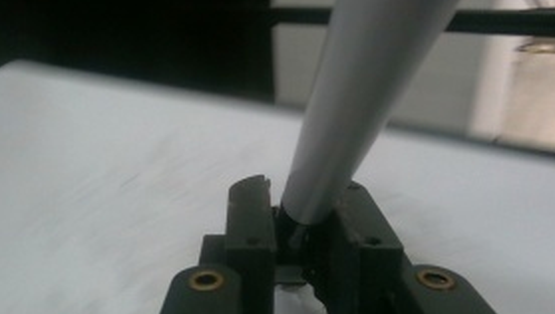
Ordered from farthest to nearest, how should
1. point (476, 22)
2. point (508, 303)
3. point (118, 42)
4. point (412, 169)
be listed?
point (118, 42) → point (476, 22) → point (412, 169) → point (508, 303)

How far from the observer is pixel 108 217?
0.160m

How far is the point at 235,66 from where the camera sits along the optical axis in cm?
154.6

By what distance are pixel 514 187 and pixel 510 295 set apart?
0.027 m

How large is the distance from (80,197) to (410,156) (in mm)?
128

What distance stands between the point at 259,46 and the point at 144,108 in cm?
153.4

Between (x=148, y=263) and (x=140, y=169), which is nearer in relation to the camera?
(x=148, y=263)

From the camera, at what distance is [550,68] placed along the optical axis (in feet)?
10.958

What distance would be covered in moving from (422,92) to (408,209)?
5.003 ft

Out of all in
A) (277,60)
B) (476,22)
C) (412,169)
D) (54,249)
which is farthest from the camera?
(277,60)

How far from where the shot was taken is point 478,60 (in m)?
1.431

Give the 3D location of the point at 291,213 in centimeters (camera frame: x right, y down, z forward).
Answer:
(0.3, 1.2, 9.2)

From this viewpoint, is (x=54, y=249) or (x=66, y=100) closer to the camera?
(x=54, y=249)

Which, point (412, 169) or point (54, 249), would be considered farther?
point (54, 249)

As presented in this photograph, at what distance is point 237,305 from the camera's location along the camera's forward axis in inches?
2.52

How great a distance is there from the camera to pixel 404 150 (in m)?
0.125

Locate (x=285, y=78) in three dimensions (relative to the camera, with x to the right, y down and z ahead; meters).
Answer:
(0.031, -0.327, 1.849)

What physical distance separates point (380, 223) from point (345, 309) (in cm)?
1.7

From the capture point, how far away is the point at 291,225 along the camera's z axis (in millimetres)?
94

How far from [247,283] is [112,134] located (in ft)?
0.420

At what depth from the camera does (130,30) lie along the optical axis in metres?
1.119

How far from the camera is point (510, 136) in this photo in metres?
2.348

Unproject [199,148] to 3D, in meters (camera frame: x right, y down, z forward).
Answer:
(-0.028, -0.003, 0.157)
